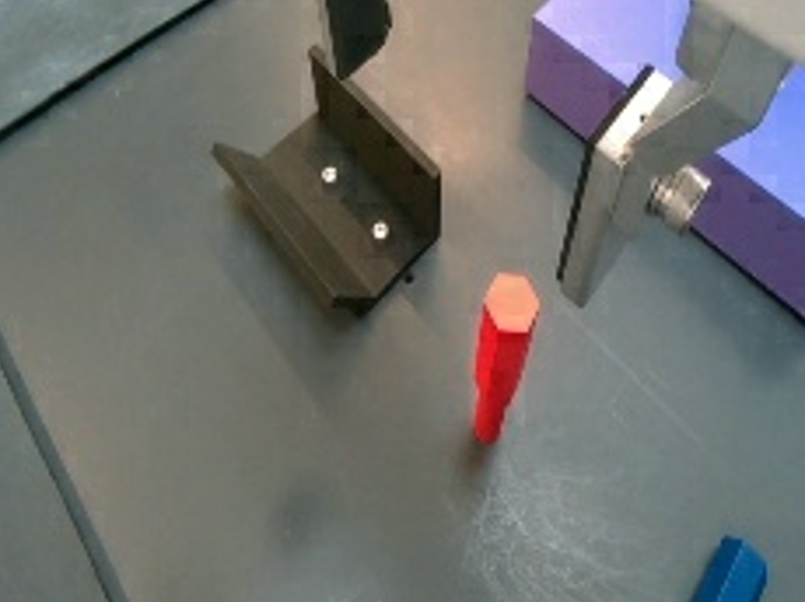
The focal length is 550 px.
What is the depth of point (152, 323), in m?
0.330
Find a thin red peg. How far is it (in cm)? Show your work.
Location: (505, 362)
Opposite edges: (476, 353), (524, 363)
Size in pixels = sqrt((524 - 476)**2 + (363 - 353)**2) = 49 px
Physical size ~ 2.2 cm
Distance = focal length * physical size / size in pixels = 550 * 2.2 / 49 = 24.7 cm
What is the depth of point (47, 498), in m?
0.273
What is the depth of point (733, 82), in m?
0.087
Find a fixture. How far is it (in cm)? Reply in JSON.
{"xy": [334, 190], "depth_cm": 36.6}
